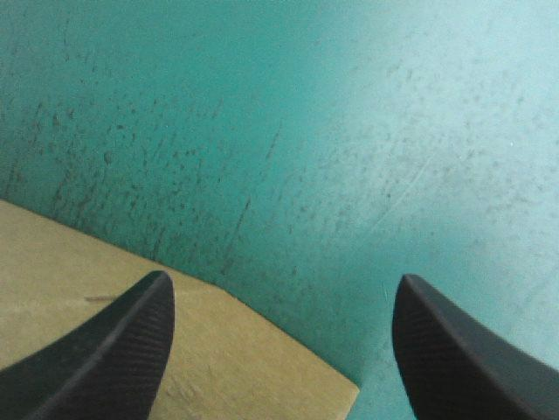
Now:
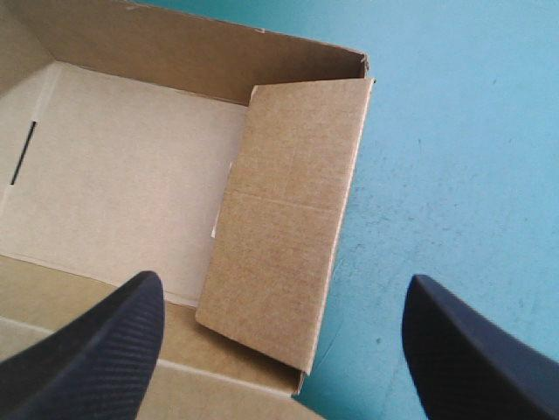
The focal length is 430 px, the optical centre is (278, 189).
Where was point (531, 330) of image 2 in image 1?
out of view
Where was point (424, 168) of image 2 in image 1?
out of view
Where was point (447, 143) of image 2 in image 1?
out of view
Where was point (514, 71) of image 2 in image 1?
out of view
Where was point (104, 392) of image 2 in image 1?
on the gripper
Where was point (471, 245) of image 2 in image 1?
out of view
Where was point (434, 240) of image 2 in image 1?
out of view
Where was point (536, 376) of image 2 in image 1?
on the gripper
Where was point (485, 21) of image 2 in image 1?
out of view
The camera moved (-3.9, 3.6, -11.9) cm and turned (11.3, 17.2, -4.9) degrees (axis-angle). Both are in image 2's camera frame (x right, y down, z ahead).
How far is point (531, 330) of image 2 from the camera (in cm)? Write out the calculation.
Same point in image 1: out of view, so can't triangulate
Estimated depth ≈ 33.7 cm
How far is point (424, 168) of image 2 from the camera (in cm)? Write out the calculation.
Same point in image 1: out of view, so can't triangulate
Estimated depth ≈ 36.9 cm
